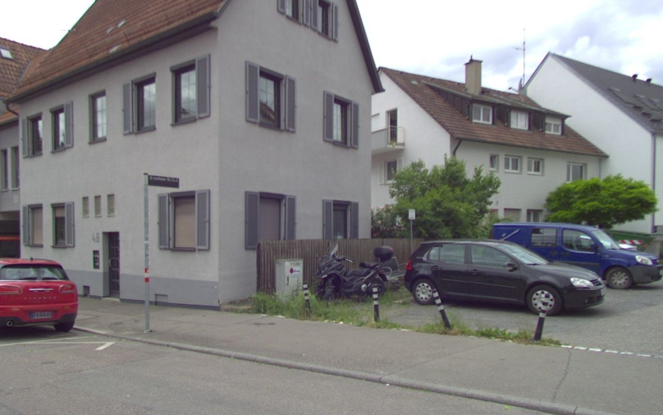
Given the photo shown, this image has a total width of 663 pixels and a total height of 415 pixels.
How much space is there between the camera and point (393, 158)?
2931 centimetres

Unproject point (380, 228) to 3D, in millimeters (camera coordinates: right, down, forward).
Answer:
(1632, 706, 17759)

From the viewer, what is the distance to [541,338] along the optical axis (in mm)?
7817

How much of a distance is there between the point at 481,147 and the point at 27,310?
23.0 meters

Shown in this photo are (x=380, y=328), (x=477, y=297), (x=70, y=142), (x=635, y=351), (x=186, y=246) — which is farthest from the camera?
(x=70, y=142)

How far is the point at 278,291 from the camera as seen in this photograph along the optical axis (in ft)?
37.2

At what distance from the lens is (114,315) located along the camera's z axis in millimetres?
11398

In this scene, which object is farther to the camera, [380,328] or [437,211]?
[437,211]

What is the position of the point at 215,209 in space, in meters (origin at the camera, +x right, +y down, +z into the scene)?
(-2.74, 0.04, 11.81)

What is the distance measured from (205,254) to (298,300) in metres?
2.59

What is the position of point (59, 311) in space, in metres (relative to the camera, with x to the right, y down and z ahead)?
(-5.09, 1.87, 8.93)

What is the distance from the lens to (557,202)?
92.0ft

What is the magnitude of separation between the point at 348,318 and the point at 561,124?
27.4 meters

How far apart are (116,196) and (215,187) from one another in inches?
165

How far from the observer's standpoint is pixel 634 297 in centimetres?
1299

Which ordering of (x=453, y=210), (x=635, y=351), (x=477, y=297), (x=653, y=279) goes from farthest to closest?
(x=453, y=210) → (x=653, y=279) → (x=477, y=297) → (x=635, y=351)

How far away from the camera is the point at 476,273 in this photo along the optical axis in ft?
37.0

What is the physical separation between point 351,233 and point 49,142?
10632 millimetres

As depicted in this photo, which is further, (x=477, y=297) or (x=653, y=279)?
(x=653, y=279)

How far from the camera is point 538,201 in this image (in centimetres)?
2958

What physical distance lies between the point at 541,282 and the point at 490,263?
4.99 ft

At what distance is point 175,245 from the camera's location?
41.6 ft

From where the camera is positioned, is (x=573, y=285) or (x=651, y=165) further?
(x=651, y=165)
